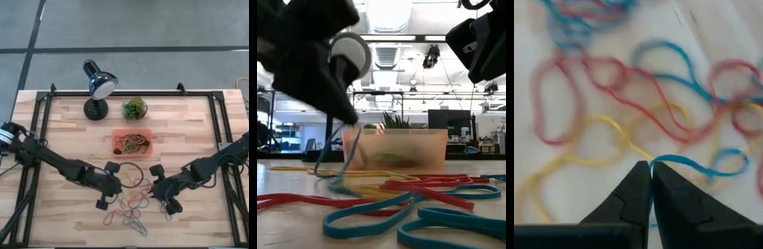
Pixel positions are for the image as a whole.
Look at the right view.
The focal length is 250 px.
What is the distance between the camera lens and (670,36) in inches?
8.37

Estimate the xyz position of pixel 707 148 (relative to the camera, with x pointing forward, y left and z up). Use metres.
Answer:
(0.173, -0.047, -0.016)

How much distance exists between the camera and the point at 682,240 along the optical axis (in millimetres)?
66

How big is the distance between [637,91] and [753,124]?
8.6cm

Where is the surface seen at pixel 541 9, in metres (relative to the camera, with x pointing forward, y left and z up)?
(0.232, 0.091, 0.107)

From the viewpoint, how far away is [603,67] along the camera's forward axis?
20.3cm

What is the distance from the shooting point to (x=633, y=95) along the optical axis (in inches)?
7.55

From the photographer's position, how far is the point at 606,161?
17.3 cm

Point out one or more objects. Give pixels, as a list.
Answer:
- thin blue rubber band (704, 166)

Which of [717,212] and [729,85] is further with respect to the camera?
[729,85]

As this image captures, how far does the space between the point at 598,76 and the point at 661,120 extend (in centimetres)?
6.3

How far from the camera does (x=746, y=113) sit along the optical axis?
7.16 inches

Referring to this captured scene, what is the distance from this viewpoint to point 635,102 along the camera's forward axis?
189 mm

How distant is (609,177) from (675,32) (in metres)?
0.13

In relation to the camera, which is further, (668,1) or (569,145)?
(668,1)

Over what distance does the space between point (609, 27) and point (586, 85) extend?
6.1cm

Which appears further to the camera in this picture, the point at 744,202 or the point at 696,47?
the point at 696,47

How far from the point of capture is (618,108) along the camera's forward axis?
188 millimetres
